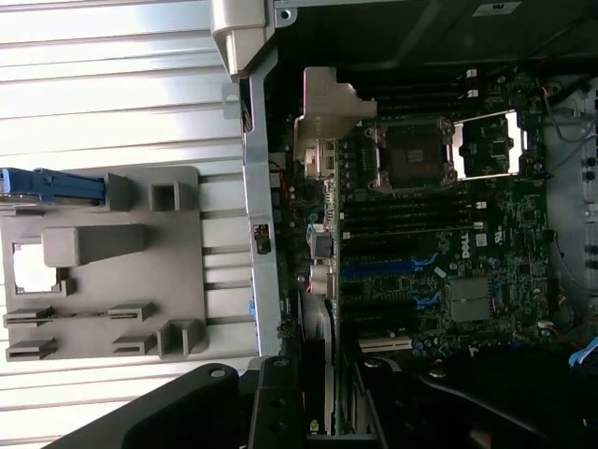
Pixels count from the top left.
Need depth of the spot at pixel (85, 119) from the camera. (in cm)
40.6

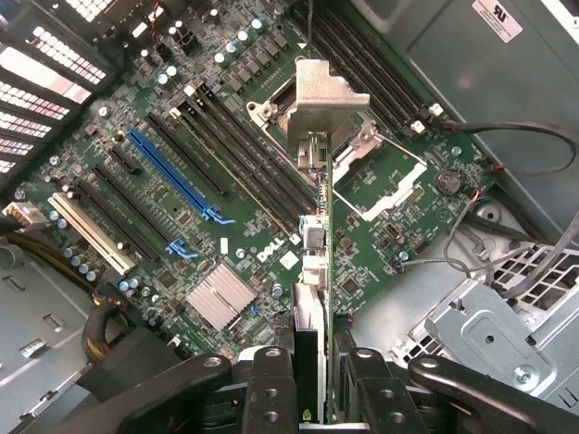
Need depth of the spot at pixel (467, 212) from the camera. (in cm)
32.8

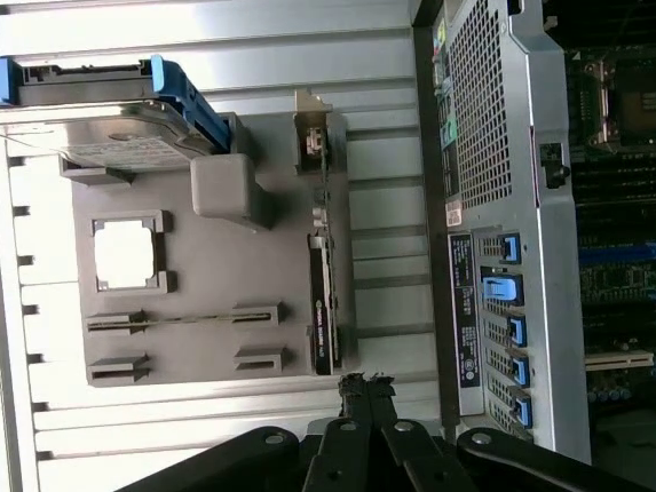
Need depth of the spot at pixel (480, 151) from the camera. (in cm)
26.1

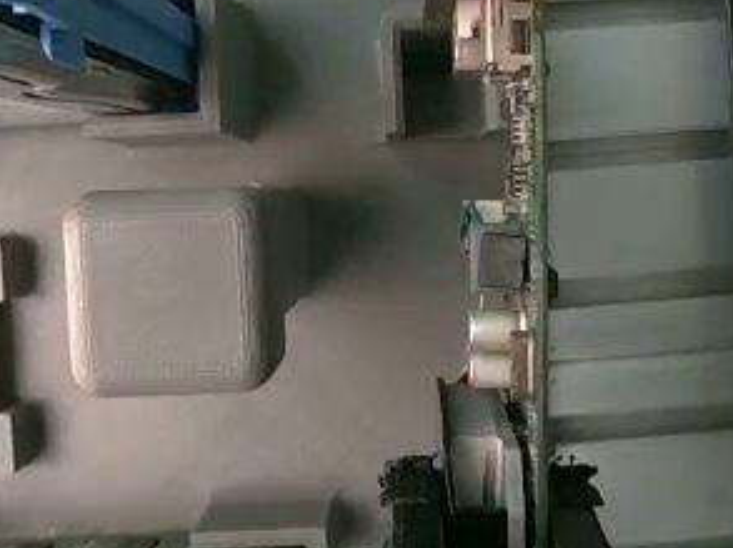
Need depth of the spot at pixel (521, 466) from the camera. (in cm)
13.9

